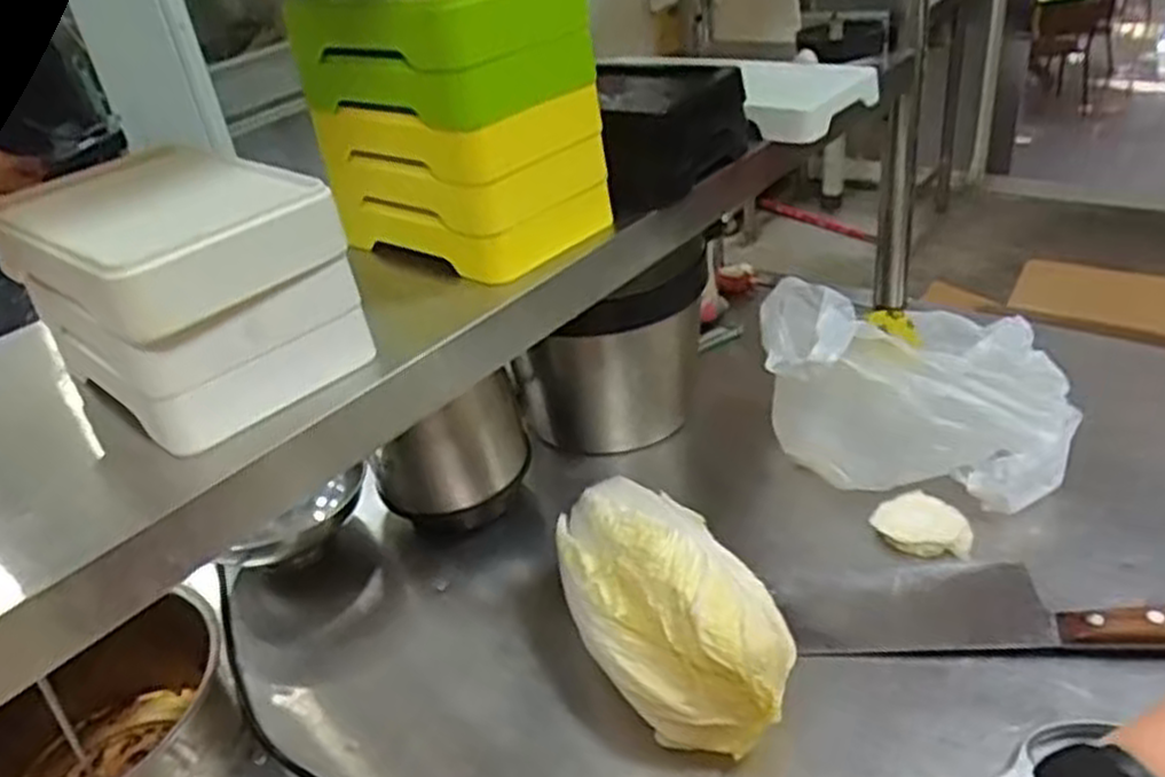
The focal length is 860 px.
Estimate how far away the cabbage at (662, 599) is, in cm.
61.5
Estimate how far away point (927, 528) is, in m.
0.71
